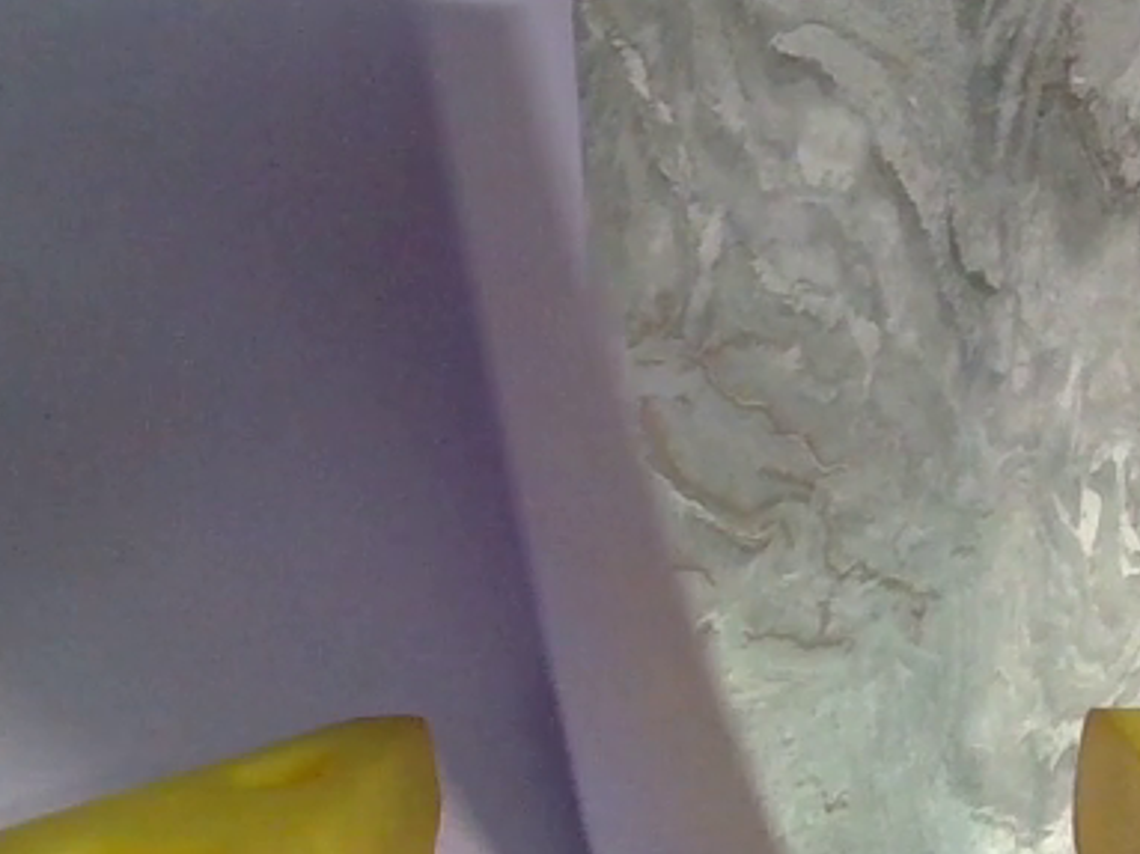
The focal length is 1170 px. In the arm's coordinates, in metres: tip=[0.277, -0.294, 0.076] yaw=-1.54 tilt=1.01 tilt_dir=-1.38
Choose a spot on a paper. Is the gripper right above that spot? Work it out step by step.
Paper: pixel (168, 468)
Spot straight below the gripper: (290, 580)
Offset right in the picture: about -0.010 m
Offset up in the picture: about 0.017 m
Picture right, in the arm's axes = (cos(yaw), sin(yaw)) = (cos(-1.54), sin(-1.54)) = (0.031, -1.000)
Picture up, in the arm's axes = (-sin(yaw), cos(yaw)) = (1.000, 0.031)
Move = offset right * picture right + offset up * picture up = -0.010 * (0.031, -1.000) + 0.017 * (1.000, 0.031) = (0.017, 0.011) m
Goal = tip + move = (0.277, -0.294) + (0.017, 0.011) = (0.294, -0.283) m
Distance to move = sqrt(0.017^2 + 0.011^2) = 0.02025 m
Lined up (within 0.02 m)? 0.02025 >= 0.02, so no
